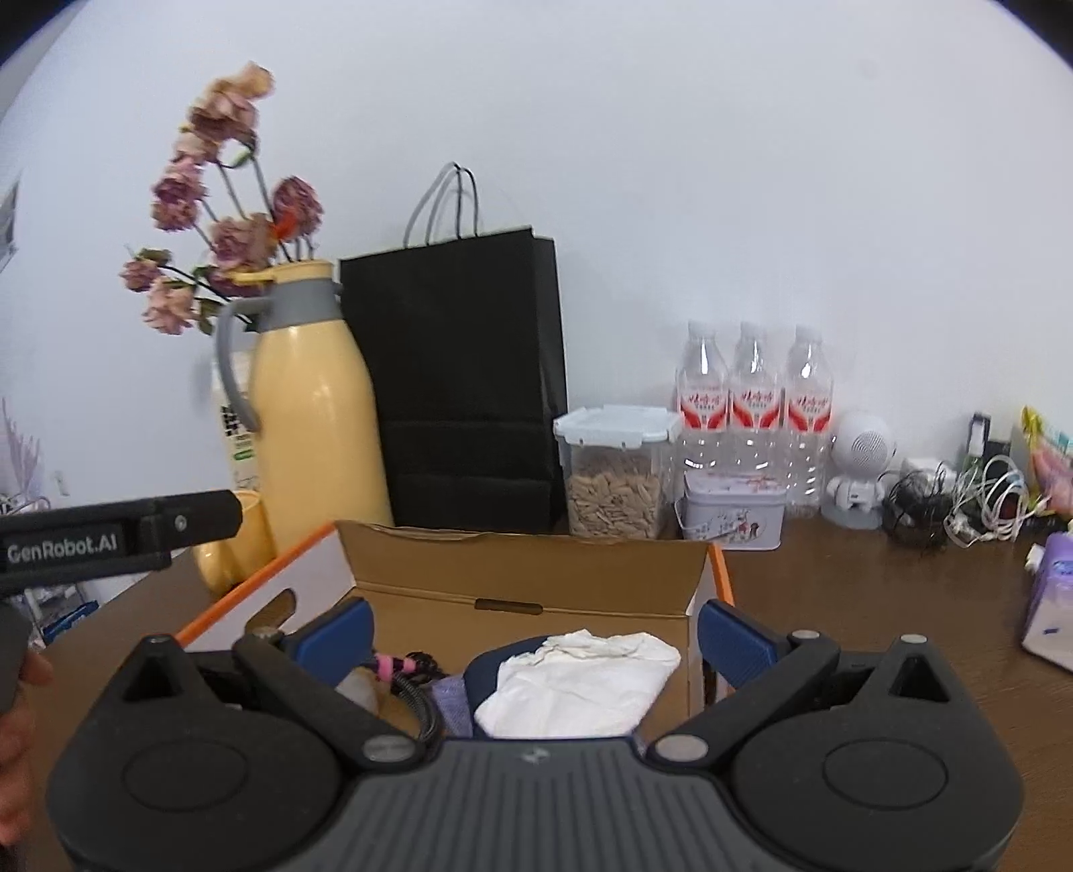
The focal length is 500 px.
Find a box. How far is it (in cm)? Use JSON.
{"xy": [616, 452], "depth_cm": 48.8}
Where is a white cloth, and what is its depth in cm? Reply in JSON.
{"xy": [587, 685], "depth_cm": 24.0}
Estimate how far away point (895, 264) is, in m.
0.457
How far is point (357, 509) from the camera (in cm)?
47.9
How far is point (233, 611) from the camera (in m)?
0.301
